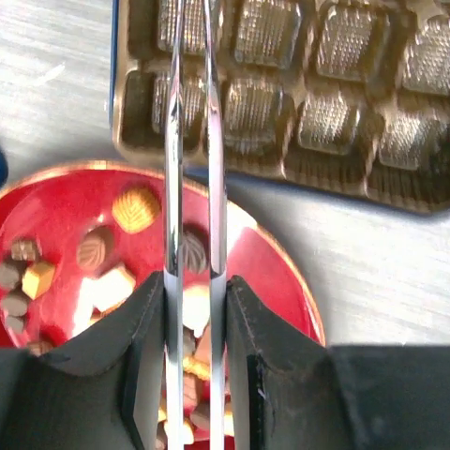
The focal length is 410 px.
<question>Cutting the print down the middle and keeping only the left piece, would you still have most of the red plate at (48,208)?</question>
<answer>Yes.</answer>
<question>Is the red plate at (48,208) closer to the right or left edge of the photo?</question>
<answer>Left.</answer>
